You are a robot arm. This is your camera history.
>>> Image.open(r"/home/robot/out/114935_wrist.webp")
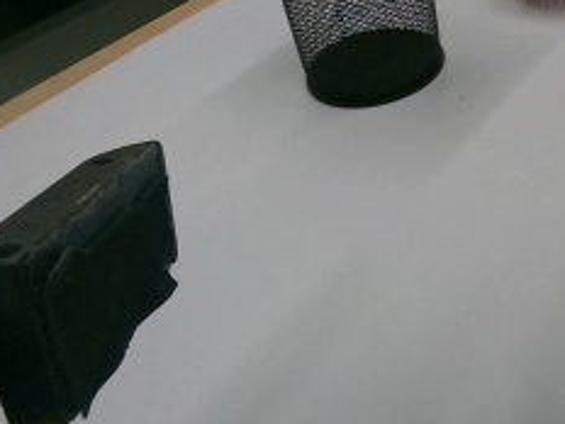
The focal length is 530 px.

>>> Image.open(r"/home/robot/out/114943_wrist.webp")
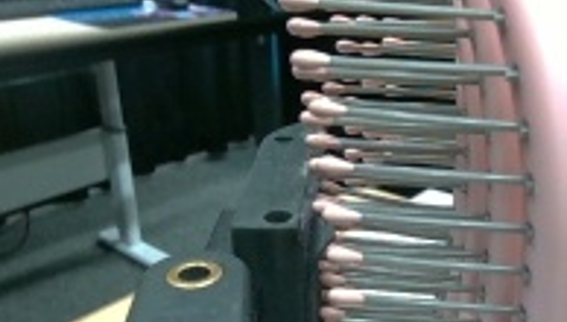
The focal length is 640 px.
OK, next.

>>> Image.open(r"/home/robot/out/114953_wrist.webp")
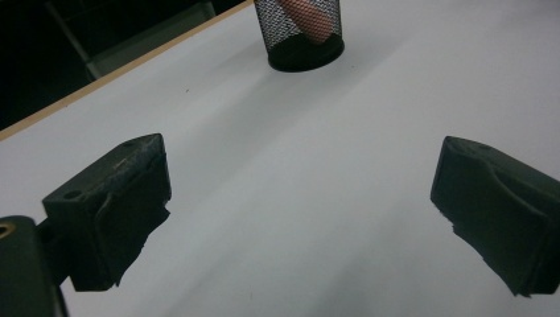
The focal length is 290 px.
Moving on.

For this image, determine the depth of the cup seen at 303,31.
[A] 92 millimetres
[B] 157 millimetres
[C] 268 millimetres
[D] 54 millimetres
C
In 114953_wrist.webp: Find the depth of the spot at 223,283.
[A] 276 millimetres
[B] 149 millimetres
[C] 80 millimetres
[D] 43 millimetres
B
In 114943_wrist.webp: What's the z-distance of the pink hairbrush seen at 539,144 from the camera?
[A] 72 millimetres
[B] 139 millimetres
A
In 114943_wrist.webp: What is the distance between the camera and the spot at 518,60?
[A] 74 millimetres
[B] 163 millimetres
A
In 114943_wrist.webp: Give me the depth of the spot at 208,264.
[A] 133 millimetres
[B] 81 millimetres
B
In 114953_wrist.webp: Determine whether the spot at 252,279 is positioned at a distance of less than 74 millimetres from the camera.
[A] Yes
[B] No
B
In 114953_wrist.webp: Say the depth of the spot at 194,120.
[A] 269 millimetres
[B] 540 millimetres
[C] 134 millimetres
A
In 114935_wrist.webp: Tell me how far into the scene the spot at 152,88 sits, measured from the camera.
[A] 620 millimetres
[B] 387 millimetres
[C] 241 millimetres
B
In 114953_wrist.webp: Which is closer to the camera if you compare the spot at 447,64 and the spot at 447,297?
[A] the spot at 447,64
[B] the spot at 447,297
B
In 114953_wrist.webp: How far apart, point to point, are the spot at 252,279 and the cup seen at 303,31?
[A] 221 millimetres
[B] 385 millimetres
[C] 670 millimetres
A
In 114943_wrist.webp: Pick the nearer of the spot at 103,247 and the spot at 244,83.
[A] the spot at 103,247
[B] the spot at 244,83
A
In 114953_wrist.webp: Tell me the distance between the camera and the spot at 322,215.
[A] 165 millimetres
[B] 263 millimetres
A
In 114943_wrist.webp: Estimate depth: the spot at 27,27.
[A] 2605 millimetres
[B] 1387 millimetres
B
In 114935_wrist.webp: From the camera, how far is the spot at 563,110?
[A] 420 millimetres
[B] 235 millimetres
B
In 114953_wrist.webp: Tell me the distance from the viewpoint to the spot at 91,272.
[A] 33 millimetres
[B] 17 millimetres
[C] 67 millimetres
C
